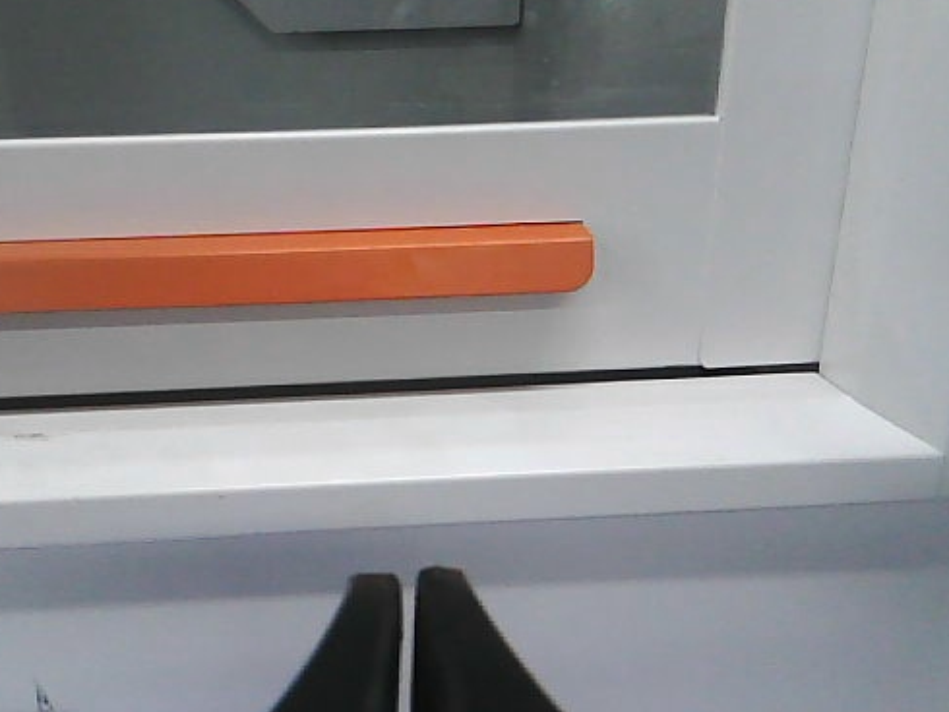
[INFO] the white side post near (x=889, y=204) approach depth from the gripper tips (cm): 26.6
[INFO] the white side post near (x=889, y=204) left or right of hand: right
